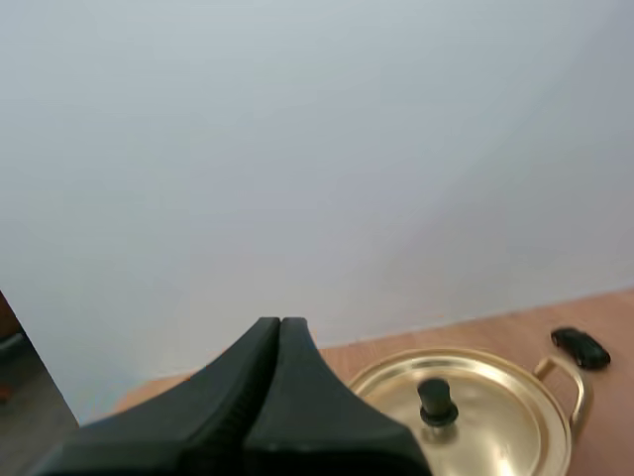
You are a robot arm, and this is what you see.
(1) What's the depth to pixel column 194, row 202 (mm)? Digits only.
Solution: 476
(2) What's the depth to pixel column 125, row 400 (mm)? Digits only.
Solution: 532
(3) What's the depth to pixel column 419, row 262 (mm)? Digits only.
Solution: 501
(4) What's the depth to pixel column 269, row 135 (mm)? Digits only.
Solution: 448
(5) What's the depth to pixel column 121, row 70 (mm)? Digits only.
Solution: 423
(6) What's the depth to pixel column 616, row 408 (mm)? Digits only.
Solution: 343
